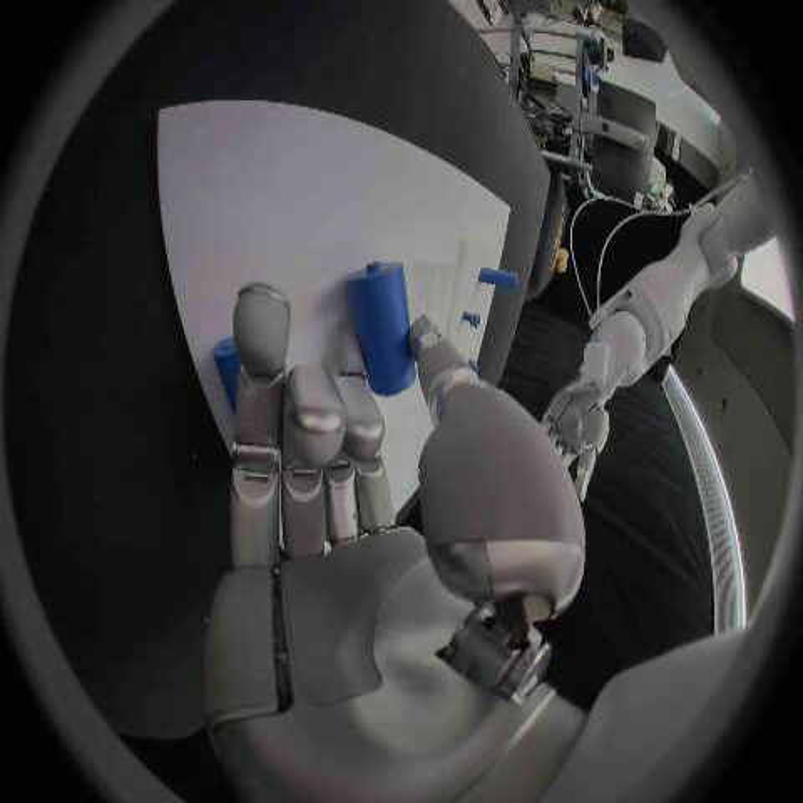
Measured from the camera, the blue cylinder at (387, 327) is five inches away.
